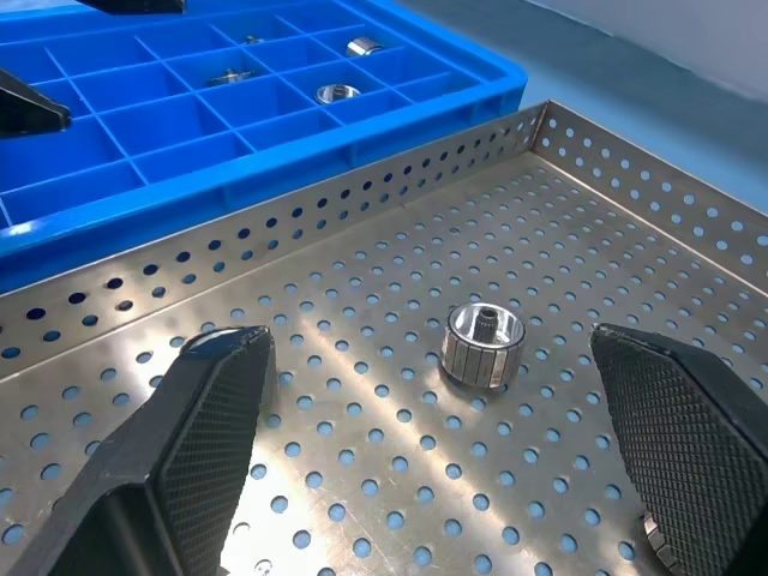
1. Can I get the width of the small shiny ribbed metal roller near x=484, y=339 in centimetres? Number only.
3.4
2. Where along the depth axis is the small shiny ribbed metal roller near x=484, y=339, counting from the camera in centimetres? Number only.
21.4
